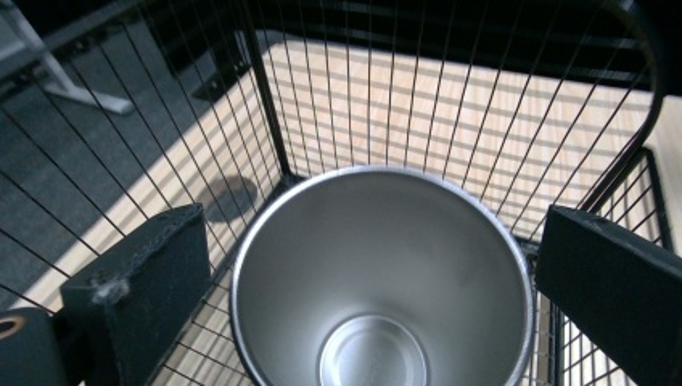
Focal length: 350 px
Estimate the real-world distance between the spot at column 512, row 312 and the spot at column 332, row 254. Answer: The estimated distance from the spot at column 332, row 254 to the spot at column 512, row 312 is 7.3 cm.
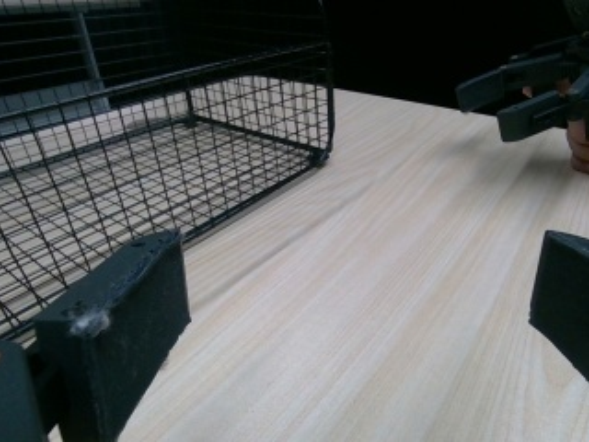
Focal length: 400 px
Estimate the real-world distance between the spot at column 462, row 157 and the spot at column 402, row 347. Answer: The estimated distance from the spot at column 402, row 347 to the spot at column 462, row 157 is 24.0 cm.
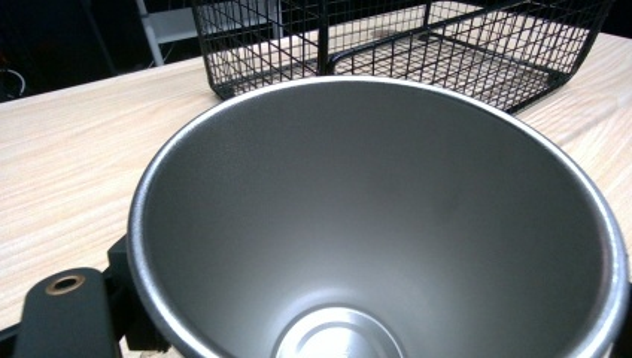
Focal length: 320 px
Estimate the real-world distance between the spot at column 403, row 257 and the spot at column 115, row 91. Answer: The estimated distance from the spot at column 115, row 91 to the spot at column 403, row 257 is 36.0 cm.
